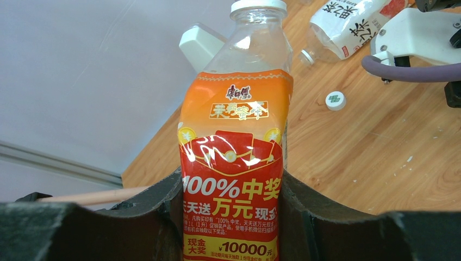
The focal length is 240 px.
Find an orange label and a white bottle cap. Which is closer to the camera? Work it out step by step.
Orange label: at (234, 111), depth ≈ 10.0 cm
White bottle cap: at (335, 100), depth ≈ 37.4 cm
Comparison: 10.0 < 37.4
Answer: orange label
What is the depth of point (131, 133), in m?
0.674
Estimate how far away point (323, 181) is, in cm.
34.6
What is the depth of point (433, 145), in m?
0.283
